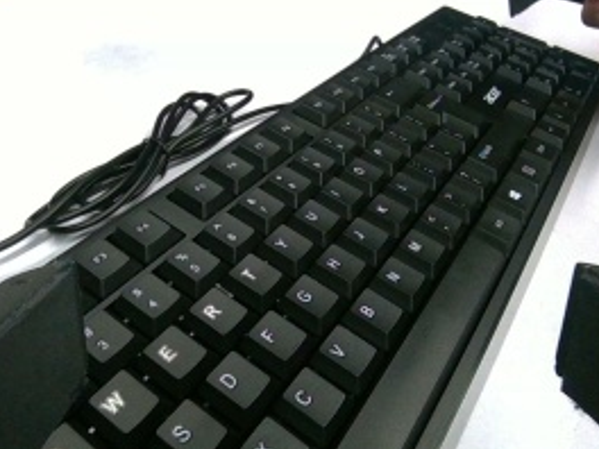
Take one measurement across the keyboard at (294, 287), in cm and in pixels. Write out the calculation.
Physical size ~ 12.9 cm
Opposite edges: (129, 210), (474, 371)
Apparent size = sqrt((474 - 129)**2 + (371 - 210)**2) = 381 px
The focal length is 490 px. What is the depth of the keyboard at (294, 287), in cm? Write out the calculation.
Depth = focal length * physical size / apparent size = 490 * 12.9 / 381 = 16.6 cm
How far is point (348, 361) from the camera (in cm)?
14.6
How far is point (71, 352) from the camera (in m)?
0.084
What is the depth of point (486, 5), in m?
0.423
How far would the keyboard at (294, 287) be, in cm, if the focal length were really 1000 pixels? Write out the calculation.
Depth = focal length * physical size / apparent size = 1000 * 12.9 / 381 = 33.9 cm
